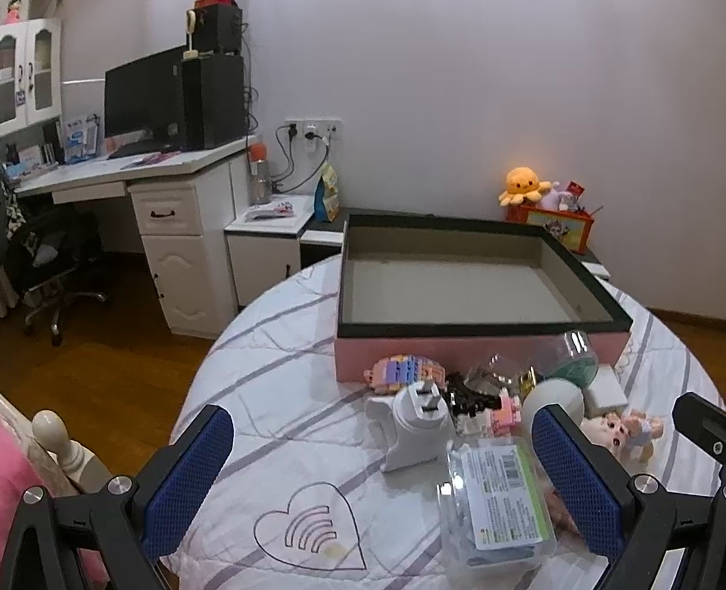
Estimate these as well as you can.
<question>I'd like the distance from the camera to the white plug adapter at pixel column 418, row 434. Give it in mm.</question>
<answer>211</answer>
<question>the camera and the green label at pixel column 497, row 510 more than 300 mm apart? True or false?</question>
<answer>false</answer>
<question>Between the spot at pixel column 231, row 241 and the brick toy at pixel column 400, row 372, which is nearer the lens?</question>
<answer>brick toy at pixel column 400, row 372</answer>
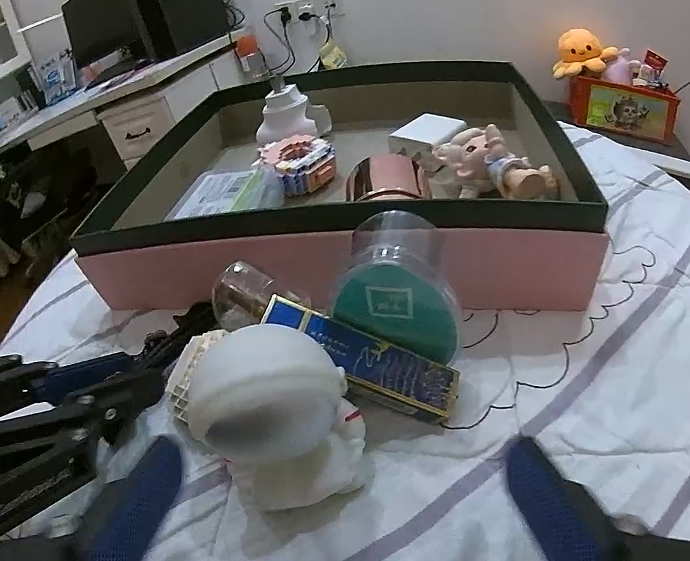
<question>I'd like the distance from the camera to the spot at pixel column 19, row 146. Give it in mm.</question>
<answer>1368</answer>
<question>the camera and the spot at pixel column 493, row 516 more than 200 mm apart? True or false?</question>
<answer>false</answer>
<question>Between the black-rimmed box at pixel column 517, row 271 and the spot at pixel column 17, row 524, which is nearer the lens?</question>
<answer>spot at pixel column 17, row 524</answer>
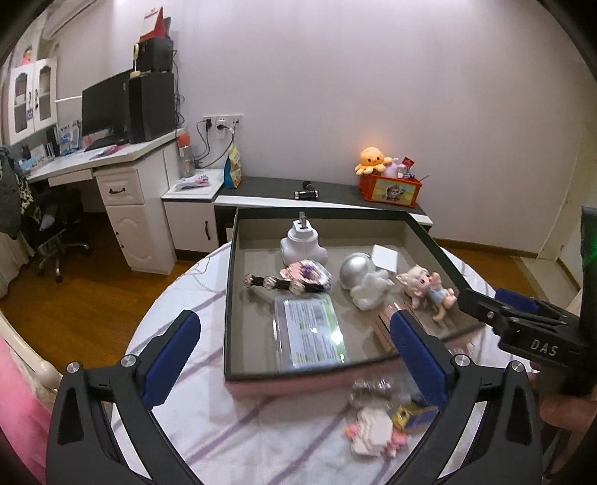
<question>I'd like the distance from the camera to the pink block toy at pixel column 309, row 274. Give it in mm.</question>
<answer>262</answer>
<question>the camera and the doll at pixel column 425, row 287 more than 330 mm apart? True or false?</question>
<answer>false</answer>
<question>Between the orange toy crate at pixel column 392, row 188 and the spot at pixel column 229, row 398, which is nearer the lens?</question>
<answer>spot at pixel column 229, row 398</answer>
